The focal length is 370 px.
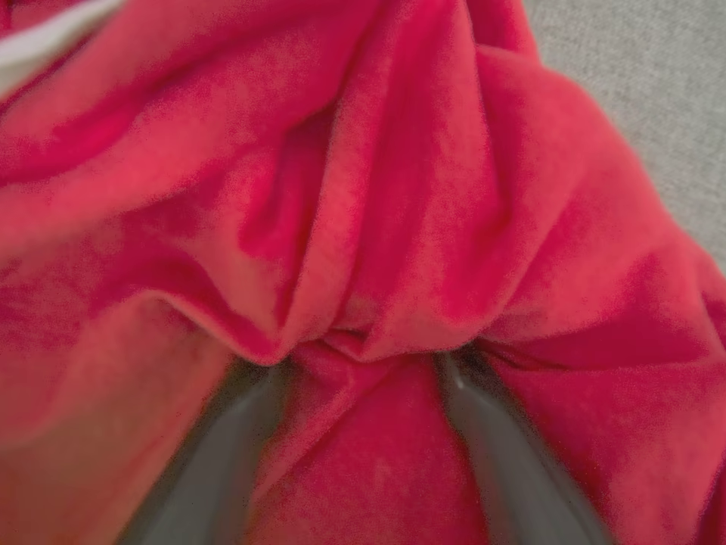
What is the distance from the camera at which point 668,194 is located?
0.09m

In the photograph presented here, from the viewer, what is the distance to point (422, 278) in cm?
7.7

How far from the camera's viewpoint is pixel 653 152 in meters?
0.09

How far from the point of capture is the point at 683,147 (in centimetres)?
9.1

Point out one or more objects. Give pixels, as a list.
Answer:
- garment (376, 190)

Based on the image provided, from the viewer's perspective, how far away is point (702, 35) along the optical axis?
91mm

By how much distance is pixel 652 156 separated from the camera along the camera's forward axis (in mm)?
90

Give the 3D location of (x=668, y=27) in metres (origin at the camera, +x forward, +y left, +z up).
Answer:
(0.090, -0.080, 0.065)

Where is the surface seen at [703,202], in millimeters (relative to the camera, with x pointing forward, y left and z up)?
(91, -88, 18)

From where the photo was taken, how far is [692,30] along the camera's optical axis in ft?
0.30

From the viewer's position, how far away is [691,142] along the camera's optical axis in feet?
0.30

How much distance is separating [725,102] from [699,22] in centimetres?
2.3
